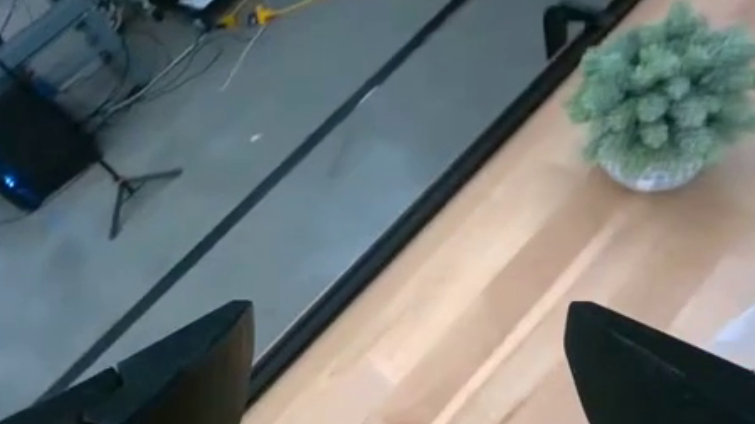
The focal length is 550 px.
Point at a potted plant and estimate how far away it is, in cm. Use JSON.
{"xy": [665, 106], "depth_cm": 41.9}
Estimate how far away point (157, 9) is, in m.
3.499
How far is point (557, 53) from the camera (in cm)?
64.3
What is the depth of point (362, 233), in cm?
177.7
